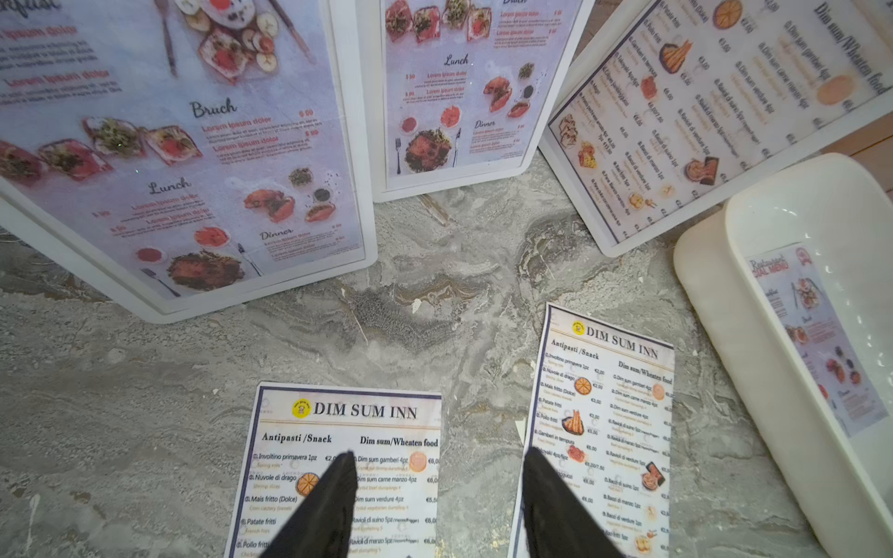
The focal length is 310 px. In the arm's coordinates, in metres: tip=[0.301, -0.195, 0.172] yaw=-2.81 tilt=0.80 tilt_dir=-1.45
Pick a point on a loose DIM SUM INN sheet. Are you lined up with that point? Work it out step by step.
Loose DIM SUM INN sheet: pixel (347, 435)
Spot straight below the gripper: (396, 419)
Gap right in the image ≈ -0.036 m
Gap up in the image ≈ -0.010 m
Image right, in the arm's axes = (cos(yaw), sin(yaw)) = (cos(-2.81), sin(-2.81)) = (-0.946, -0.326)
Image up, in the arm's axes = (-sin(yaw), cos(yaw)) = (0.326, -0.946)
Move = gap right × image right + gap up × image up = -0.036 × (-0.946, -0.326) + (-0.010) × (0.326, -0.946) = (0.031, 0.021) m
Target = tip + move = (0.301, -0.195) + (0.031, 0.021) = (0.332, -0.174) m
Length of the move = √(0.031² + 0.021²) = 0.037 m
Lined up (within 0.02 m)? 0.037 ≥ 0.02, so no
